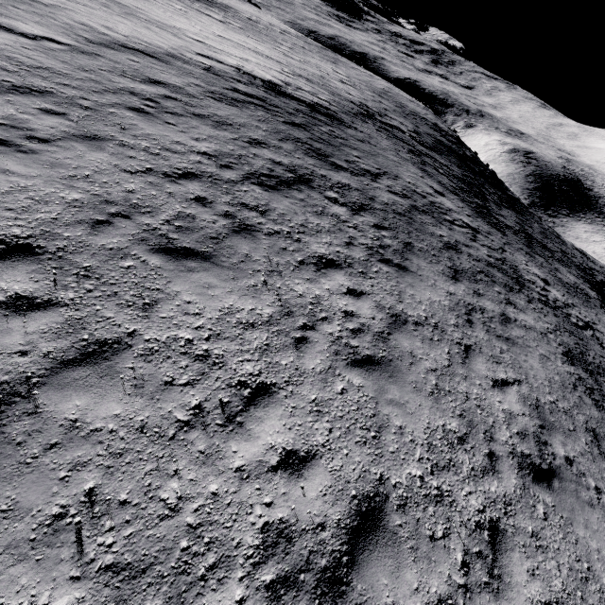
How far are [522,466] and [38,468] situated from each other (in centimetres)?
750

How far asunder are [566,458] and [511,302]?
6.58 m

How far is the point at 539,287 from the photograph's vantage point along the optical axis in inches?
617

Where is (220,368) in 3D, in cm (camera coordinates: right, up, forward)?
(-121, -97, 448)

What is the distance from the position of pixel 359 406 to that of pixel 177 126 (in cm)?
925

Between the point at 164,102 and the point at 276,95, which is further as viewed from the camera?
the point at 276,95

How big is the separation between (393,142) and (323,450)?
69.0ft

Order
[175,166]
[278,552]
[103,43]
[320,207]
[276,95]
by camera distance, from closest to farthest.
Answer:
[278,552] < [175,166] < [320,207] < [103,43] < [276,95]

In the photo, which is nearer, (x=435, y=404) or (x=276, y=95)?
(x=435, y=404)

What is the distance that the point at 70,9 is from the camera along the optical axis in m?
12.2

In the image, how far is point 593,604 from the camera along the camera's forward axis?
450 cm

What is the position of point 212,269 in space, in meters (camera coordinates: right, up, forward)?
(-1.72, 0.62, 5.77)

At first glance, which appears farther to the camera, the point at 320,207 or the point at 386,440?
the point at 320,207

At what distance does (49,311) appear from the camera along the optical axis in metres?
4.05

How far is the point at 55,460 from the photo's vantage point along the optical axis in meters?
3.09

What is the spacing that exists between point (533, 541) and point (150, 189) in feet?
31.0

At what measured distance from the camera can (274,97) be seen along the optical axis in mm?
14852

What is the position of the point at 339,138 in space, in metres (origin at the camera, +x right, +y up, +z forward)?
(1.87, 8.20, 15.12)

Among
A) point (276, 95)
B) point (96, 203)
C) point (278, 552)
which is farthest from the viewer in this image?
point (276, 95)

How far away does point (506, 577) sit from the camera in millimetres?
4180

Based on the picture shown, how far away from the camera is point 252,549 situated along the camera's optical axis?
10.6 feet

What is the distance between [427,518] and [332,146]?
1402 cm

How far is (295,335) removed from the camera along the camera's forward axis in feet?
18.0
